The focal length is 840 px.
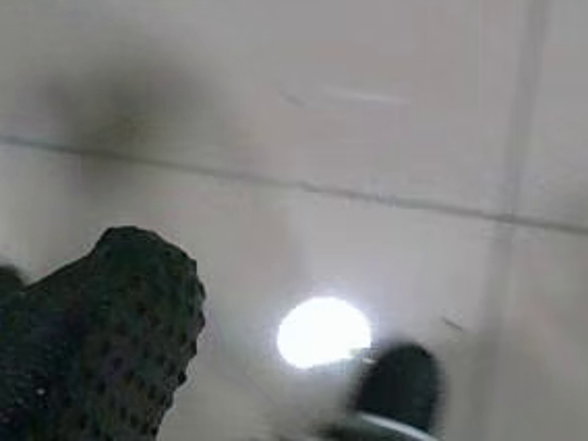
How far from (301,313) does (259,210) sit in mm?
84

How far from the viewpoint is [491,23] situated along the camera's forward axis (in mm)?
618

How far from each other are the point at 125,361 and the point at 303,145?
0.562m

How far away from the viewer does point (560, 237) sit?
0.591 m

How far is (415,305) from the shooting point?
0.610 m

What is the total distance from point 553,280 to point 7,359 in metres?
0.557

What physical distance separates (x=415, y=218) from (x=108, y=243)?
530 mm

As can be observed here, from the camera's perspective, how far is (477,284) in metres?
0.602

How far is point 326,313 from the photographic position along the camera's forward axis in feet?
2.046

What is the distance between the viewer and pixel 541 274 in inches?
23.32

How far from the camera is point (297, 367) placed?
0.625 metres

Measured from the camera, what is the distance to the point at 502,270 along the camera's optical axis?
59.9 cm

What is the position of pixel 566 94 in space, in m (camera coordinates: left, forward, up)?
(-0.201, 0.600, 0.093)

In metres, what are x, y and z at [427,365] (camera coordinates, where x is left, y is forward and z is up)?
(-0.095, 0.590, -0.104)

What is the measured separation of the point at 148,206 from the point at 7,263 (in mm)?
118

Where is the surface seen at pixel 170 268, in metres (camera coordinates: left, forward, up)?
(0.013, 0.094, -0.005)

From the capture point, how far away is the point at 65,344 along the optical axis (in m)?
0.078

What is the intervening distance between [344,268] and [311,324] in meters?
0.048
